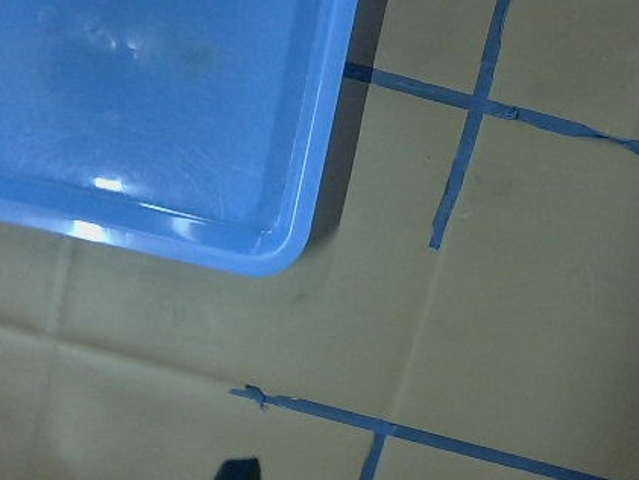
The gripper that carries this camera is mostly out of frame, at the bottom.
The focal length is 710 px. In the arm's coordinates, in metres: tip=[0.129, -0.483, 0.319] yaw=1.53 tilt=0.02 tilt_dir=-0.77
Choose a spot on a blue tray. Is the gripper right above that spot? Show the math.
Blue tray: at (141, 11)
Where the gripper would land: (445, 242)
Gap right in the picture ~ -0.194 m
Gap up in the picture ~ 0.157 m
Picture right, in the arm's axes = (cos(yaw), sin(yaw)) = (cos(1.53), sin(1.53)) = (0.041, 0.999)
Picture up, in the arm's axes = (-sin(yaw), cos(yaw)) = (-0.999, 0.041)
Move = gap right * picture right + gap up * picture up = -0.194 * (0.041, 0.999) + 0.157 * (-0.999, 0.041) = (-0.165, -0.187) m
New position = tip + move = (0.129, -0.483) + (-0.165, -0.187) = (-0.036, -0.670) m
Length of the move = sqrt((-0.165)**2 + (-0.187)**2) = 0.249 m
Lined up (within 0.02 m)? 0.249 >= 0.02, so no
